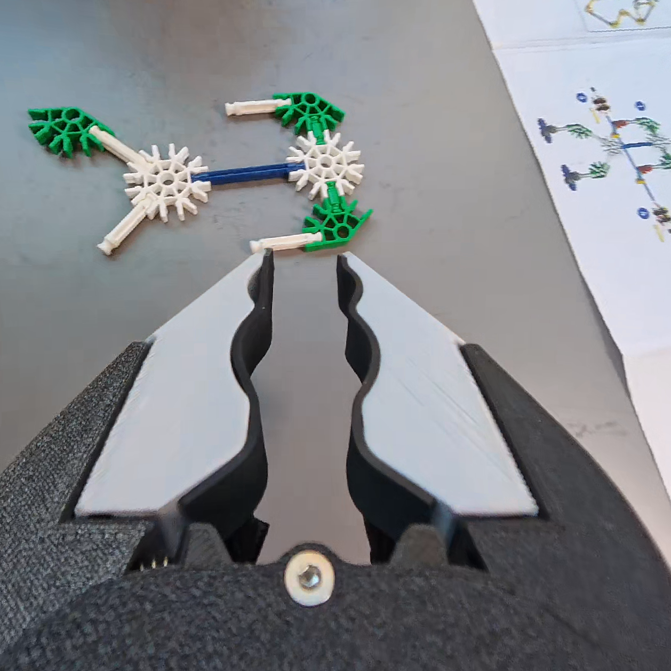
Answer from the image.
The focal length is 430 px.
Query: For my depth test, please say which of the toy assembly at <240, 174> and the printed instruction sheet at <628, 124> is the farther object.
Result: Checking the toy assembly at <240, 174> against the printed instruction sheet at <628, 124>, the farther from the camera turns out to be the printed instruction sheet.
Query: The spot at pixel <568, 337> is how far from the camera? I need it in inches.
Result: From the lens, the spot at pixel <568, 337> is about 8.5 inches away.
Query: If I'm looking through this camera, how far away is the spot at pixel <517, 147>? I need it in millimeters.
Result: Looking through the camera, the spot at pixel <517, 147> is about 236 millimeters away.
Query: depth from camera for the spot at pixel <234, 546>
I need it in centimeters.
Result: In camera coordinates, the spot at pixel <234, 546> has a depth of 16.7 centimeters.
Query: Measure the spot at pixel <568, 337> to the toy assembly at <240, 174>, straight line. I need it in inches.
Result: A straight line from the spot at pixel <568, 337> to the toy assembly at <240, 174> would be 6.9 inches long.
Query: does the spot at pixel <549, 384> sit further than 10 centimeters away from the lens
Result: yes
